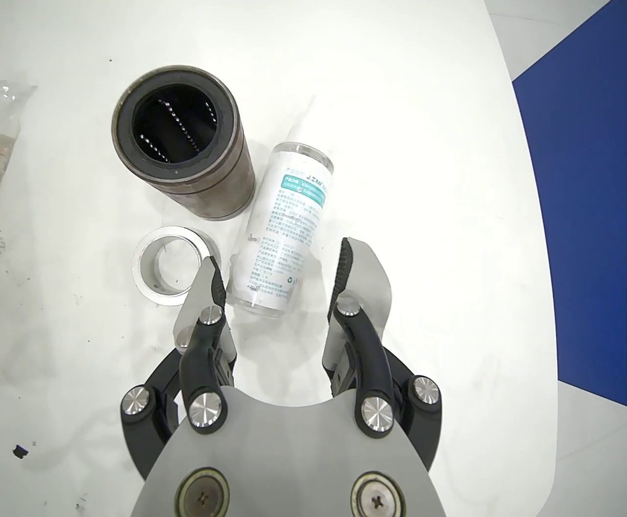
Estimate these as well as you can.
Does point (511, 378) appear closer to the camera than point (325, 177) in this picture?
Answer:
no
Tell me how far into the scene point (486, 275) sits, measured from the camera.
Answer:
Its depth is about 16.9 cm.
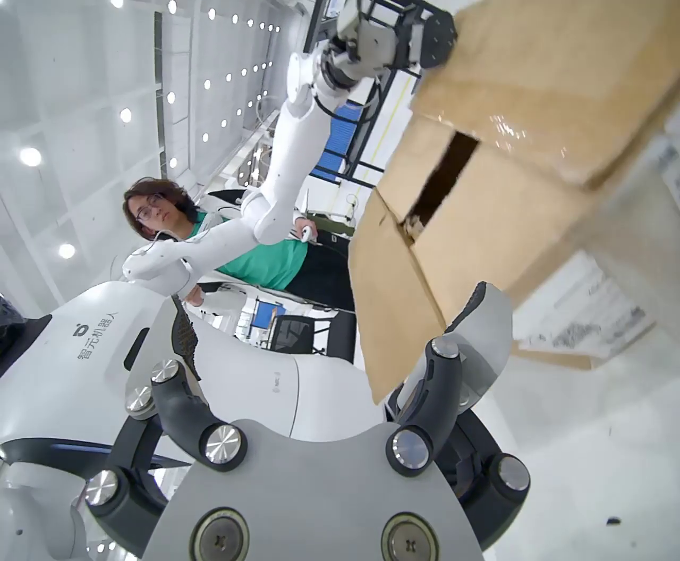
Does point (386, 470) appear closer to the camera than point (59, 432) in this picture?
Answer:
yes
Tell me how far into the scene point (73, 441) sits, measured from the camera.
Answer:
Its depth is about 28.7 cm.
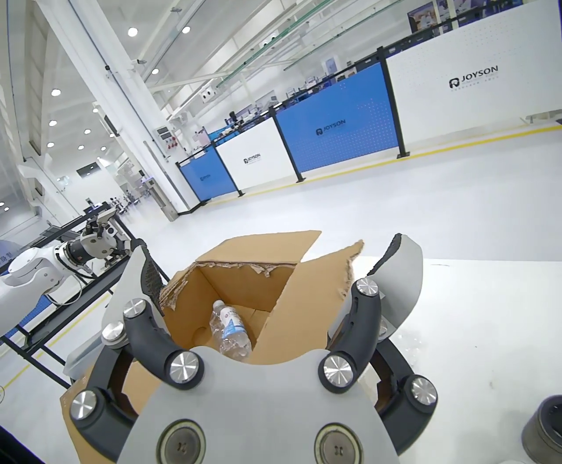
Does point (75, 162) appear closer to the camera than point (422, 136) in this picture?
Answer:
no
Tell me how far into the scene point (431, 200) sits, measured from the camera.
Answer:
Its depth is about 162.1 cm.
